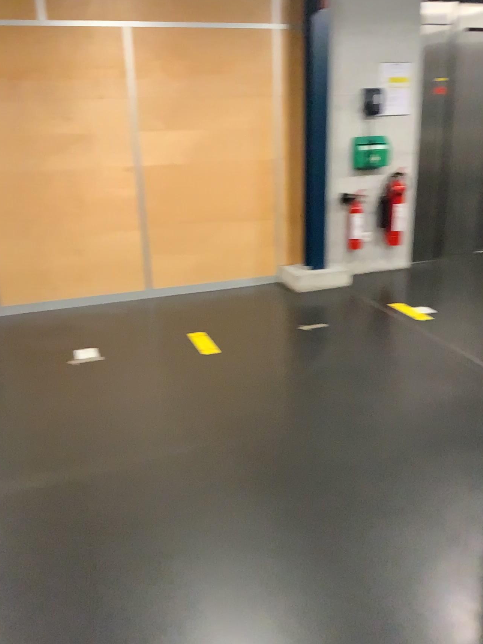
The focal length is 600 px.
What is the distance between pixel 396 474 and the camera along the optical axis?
248 centimetres

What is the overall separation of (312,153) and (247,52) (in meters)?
0.93

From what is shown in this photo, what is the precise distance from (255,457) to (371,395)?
2.72 feet

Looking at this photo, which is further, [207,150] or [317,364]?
[207,150]

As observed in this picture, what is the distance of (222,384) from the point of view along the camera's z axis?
3.37m

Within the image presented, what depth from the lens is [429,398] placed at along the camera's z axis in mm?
3099

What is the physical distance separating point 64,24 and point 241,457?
3.30m

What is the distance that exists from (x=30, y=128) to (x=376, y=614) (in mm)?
3897

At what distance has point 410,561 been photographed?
79.0 inches

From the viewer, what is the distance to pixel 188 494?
241cm

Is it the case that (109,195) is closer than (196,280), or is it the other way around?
(109,195)

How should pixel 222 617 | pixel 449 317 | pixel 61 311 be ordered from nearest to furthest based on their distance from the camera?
pixel 222 617 → pixel 449 317 → pixel 61 311

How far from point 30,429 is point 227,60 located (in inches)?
125

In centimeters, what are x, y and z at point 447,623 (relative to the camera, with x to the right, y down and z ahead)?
(60, 88, 176)

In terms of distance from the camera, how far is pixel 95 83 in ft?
14.3

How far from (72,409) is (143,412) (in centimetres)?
37

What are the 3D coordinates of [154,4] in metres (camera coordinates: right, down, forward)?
(-0.64, -2.32, 4.33)

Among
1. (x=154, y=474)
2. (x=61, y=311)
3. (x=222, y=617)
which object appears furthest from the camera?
(x=61, y=311)

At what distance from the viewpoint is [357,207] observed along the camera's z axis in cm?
490

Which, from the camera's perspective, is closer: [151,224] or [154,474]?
[154,474]

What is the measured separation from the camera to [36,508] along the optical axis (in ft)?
7.73

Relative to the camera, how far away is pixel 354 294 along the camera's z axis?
4774mm

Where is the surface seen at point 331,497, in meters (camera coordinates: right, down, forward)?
(0.35, 0.68, 2.36)
